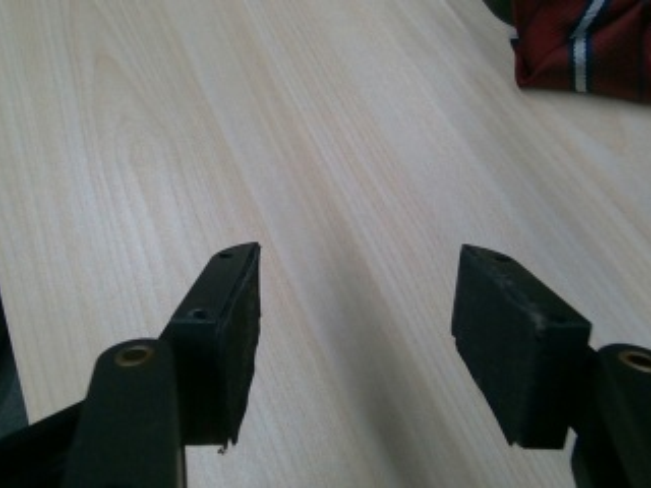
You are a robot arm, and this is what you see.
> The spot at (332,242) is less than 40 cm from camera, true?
yep
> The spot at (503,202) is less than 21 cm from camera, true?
yep
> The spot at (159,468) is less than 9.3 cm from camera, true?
yep
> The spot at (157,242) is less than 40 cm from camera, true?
yep
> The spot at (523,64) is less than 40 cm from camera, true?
yep
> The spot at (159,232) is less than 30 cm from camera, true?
yep
